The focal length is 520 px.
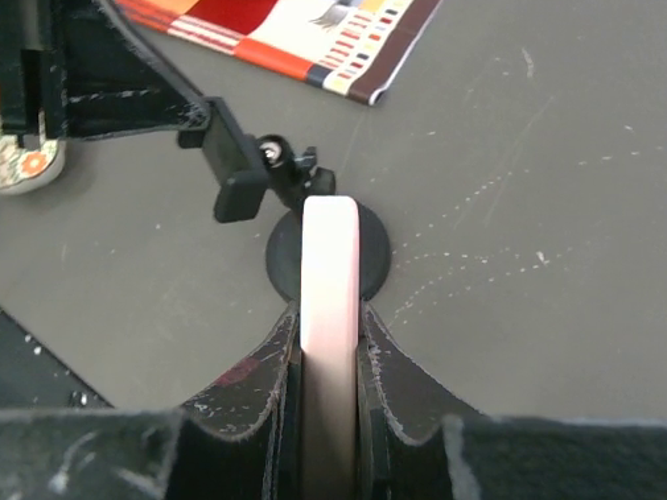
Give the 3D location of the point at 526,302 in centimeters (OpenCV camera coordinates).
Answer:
(16.3, 4.5, 43.2)

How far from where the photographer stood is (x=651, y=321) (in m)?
0.41

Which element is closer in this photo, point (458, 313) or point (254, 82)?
point (458, 313)

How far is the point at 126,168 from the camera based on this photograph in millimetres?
539

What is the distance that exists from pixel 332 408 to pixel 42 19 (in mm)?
202

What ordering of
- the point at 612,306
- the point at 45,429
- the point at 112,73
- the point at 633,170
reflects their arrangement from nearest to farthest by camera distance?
the point at 45,429 → the point at 112,73 → the point at 612,306 → the point at 633,170

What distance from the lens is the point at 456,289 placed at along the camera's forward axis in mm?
444

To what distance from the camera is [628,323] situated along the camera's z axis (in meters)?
0.41

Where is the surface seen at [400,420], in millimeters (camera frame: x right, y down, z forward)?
(9, 23, 70)

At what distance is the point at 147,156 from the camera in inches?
21.31

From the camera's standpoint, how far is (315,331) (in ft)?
0.35

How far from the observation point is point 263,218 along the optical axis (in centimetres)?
49.5

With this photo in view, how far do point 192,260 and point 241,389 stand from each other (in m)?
0.42

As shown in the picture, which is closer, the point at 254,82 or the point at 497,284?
the point at 497,284

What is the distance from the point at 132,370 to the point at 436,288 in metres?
0.27

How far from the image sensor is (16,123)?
228mm

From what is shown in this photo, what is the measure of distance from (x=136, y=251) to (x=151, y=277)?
0.109 feet

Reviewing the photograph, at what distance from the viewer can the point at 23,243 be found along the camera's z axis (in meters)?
0.52

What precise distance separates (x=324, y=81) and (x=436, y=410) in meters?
0.50

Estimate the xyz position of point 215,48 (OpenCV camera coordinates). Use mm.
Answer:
(-132, -227, 578)

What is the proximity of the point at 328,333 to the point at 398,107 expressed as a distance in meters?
0.46

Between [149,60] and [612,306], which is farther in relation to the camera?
[612,306]

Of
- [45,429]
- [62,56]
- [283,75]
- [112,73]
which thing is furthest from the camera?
[283,75]
